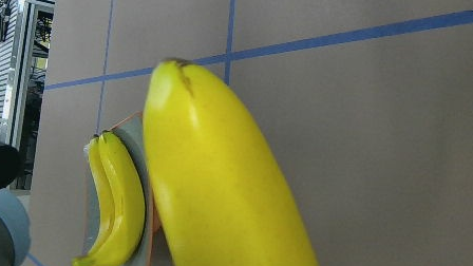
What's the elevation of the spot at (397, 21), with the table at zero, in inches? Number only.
0.0

